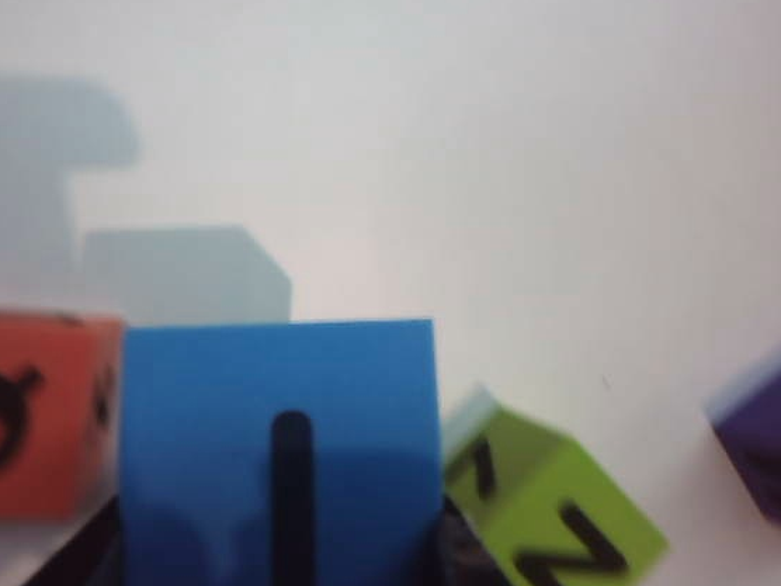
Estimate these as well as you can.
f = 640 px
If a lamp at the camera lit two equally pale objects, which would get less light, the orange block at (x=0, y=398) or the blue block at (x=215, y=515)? The orange block.
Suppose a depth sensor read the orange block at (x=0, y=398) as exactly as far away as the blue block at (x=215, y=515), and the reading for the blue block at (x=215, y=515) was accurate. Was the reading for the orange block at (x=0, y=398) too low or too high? Too low.
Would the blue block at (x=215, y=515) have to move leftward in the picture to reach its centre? No.
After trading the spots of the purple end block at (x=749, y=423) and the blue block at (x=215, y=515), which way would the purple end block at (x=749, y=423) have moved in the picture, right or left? Left.
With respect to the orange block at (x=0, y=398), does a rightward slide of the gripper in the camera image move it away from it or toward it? Away from it.
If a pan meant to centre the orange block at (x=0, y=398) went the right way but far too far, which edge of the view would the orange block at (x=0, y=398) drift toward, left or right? Right.
